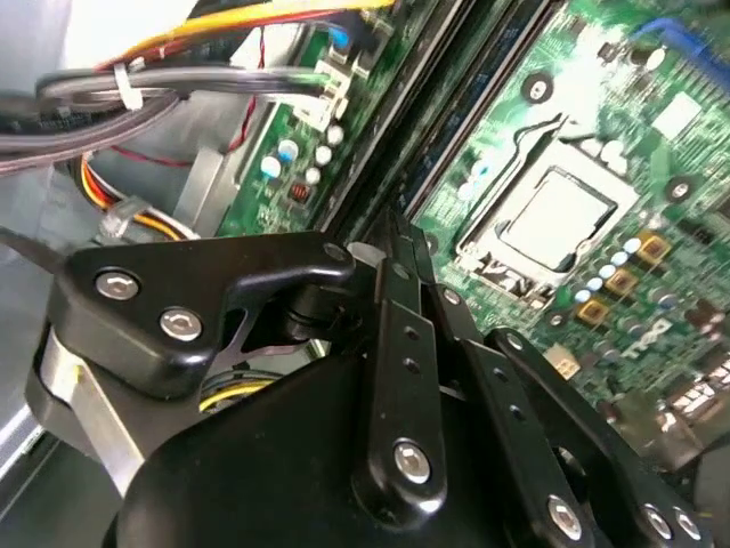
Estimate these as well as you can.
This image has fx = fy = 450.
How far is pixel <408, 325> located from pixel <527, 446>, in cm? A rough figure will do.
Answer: Best guess: 3 cm.
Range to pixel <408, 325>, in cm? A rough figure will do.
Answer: Approximately 10 cm.
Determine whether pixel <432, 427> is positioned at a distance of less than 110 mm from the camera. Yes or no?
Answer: yes
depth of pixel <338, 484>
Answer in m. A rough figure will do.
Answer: Somewhere near 0.06 m.
